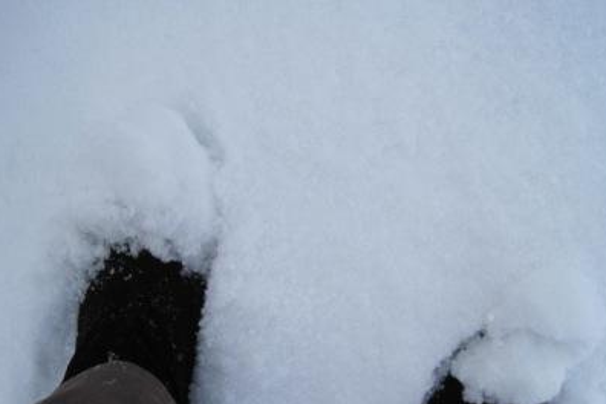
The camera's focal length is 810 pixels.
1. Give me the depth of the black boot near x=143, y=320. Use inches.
26.4 inches
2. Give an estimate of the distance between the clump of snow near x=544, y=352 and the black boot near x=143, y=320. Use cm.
32.5 centimetres
